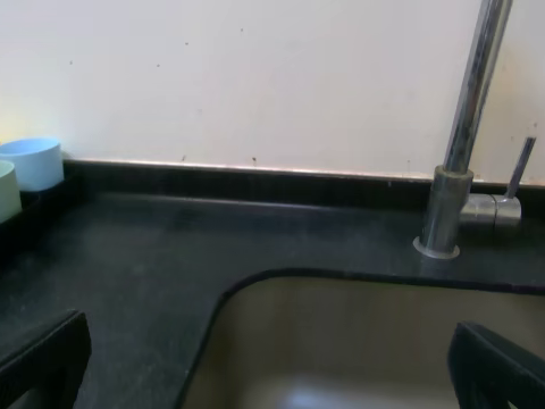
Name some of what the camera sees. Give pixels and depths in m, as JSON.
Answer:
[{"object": "plain white wall", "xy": [251, 68], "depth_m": 0.450}]

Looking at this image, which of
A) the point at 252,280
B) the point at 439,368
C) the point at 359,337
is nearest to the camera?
the point at 439,368

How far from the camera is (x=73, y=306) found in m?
0.340

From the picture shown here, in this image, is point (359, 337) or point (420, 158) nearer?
point (359, 337)

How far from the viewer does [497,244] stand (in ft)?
1.393

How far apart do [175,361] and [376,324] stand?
172 mm

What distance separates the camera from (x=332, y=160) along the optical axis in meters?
0.489

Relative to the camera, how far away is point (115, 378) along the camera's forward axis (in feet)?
0.892

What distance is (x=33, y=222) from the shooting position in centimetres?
43.3

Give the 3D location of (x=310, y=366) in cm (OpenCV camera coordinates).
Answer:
(2.9, 12.5, 28.6)

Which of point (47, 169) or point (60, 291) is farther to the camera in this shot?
point (47, 169)

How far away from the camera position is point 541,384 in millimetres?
65

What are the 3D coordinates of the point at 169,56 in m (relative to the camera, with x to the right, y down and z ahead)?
(-0.126, -0.181, 0.456)

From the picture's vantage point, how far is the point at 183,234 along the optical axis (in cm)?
44.8

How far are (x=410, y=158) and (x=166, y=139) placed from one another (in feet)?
1.061

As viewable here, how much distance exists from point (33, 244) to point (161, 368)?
0.255 m

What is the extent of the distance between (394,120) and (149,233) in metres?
0.329

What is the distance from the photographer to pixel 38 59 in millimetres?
480
